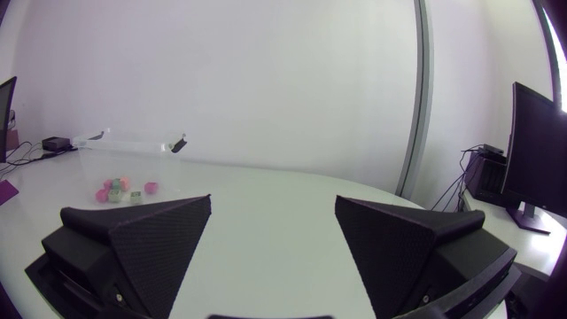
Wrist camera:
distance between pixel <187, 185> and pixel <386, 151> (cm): 84.9
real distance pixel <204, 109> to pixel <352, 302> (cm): 77.6
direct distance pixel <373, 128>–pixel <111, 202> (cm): 99.6
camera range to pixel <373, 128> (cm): 82.1
